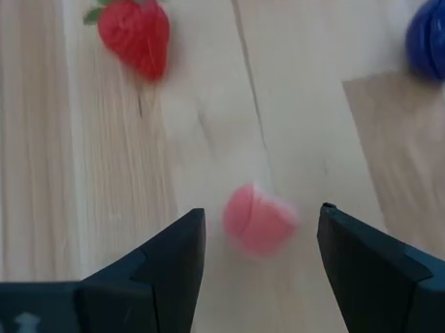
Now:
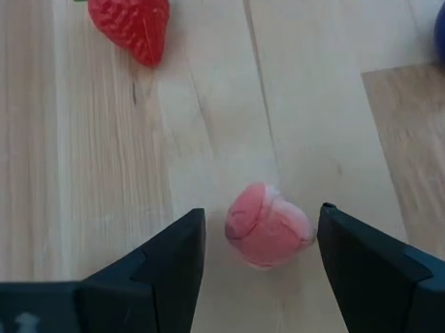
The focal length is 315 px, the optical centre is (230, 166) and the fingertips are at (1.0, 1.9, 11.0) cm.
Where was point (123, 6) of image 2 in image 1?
[130, 30]
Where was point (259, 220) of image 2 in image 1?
[253, 213]
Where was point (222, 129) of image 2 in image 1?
[219, 135]
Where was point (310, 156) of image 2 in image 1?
[298, 157]
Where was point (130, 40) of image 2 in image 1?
[135, 59]
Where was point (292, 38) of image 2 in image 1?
[280, 52]
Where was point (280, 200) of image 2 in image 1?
[273, 197]
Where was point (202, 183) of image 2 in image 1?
[202, 183]
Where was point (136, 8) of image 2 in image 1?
[141, 32]
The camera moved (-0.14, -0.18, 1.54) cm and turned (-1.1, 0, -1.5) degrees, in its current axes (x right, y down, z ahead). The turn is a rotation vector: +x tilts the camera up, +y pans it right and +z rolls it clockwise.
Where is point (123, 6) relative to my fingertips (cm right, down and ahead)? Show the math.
Same point in image 1: (130, 30)
Lens distortion: small
With the camera's turn undone = (130, 30) rotated by (1.1, 0, 1.5) degrees = (133, 20)
Parallax in y = 20 - 6 = 14 px
Pixels from centre = 20 - 166 = -146 px
Depth = (focal length * move down - pixels from centre * move ahead) / parallax = (315 * (-0.18) - (-146) * 1.54) / 14 = (-56.7 - (-224.84)) / 14 = 168.14 / 14 = 12.0 cm
Right of the camera = (x - centre x) * depth / focal length = (123 - 230) * 12.0 / 315 = -4.1 cm
Down from the camera = (y - centre y) * depth / focal length = (6 - 166) * 12.0 / 315 = -6.1 cm
Offset = (right, down, depth) - fingertips = (-4.1, -6.1, 12.0) - (1.0, 1.9, 11.0) = (-5.1, -8.0, 1.0) cm
Would closing now pinch that exact spot? no
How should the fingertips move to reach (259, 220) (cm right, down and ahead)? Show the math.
Same point in image 1: (253, 213)
Lens distortion: small
With the camera's turn undone = (253, 213) rotated by (1.1, 0, 1.5) degrees = (252, 207)
Parallax in y = 207 - 220 = -13 px
Pixels from centre = 207 - 166 = 41 px
Depth = (focal length * move down - pixels from centre * move ahead) / parallax = (315 * (-0.18) - 41 * 1.54) / (-13) = (-56.7 - 63.14) / (-13) = -119.84 / (-13) = 9.2 cm
Right of the camera = (x - centre x) * depth / focal length = (259 - 230) * 9.2 / 315 = 0.8 cm
Down from the camera = (y - centre y) * depth / focal length = (220 - 166) * 9.2 / 315 = 1.6 cm
Offset = (right, down, depth) - fingertips = (0.8, 1.6, 9.2) - (1.0, 1.9, 11.0) = (-0.2, -0.3, -1.8) cm
Would closing now pinch that exact spot? yes
